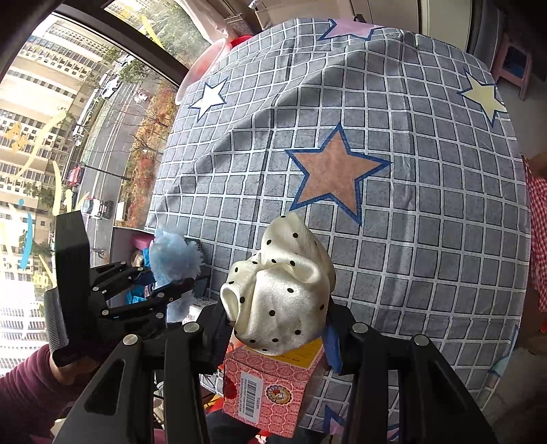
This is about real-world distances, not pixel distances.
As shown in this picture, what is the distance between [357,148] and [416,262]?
0.18 m

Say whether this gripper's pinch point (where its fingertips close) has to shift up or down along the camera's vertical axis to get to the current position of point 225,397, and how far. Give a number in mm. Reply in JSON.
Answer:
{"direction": "down", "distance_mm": 124}

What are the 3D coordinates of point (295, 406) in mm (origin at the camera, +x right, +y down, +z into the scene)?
(16, 141, 128)

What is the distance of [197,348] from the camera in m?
0.07

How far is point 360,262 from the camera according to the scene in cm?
26.2

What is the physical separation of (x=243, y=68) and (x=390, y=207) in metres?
0.43

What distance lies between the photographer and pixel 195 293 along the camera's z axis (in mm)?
367

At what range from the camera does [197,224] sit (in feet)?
1.26

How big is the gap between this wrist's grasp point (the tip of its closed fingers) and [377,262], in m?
0.18

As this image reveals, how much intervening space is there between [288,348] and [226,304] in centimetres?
3.8

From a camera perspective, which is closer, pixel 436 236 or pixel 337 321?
pixel 337 321

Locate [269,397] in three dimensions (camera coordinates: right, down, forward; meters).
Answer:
(-0.005, 0.136, 0.136)

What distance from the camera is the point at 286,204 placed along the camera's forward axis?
316 millimetres

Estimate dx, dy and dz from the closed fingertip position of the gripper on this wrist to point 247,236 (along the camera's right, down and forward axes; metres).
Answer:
(-0.047, -0.032, 0.208)

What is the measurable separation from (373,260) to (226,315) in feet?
0.73

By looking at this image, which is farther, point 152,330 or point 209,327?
point 152,330

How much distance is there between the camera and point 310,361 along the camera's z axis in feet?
0.54

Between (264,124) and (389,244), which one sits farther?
(264,124)

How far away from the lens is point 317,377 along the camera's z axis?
0.539ft

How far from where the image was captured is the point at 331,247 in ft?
0.92

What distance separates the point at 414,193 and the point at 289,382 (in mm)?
268

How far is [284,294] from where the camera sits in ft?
0.28

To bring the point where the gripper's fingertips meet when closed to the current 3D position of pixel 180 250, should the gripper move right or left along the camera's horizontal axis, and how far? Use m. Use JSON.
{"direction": "left", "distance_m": 0.097}

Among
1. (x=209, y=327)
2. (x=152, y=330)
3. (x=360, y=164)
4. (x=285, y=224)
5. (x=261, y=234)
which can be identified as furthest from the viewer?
(x=261, y=234)

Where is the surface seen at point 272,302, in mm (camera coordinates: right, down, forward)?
(-2, 29, 86)

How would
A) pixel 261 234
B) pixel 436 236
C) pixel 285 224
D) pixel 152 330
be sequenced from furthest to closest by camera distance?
pixel 261 234, pixel 436 236, pixel 152 330, pixel 285 224

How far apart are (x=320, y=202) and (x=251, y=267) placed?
0.22m
